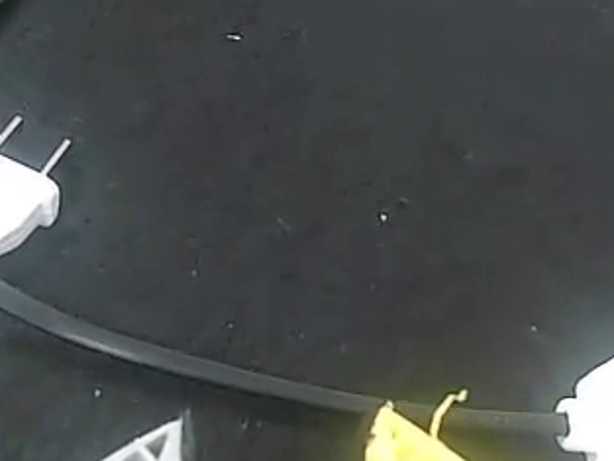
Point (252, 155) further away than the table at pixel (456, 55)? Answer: nope
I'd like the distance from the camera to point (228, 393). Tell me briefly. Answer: Around 19.6 centimeters.
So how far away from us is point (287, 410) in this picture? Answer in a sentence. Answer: The depth is 19.7 centimeters.
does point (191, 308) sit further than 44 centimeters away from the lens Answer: nope
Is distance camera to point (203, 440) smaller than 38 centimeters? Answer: yep
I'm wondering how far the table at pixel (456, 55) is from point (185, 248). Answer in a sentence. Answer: They're about 10.6 centimeters apart.
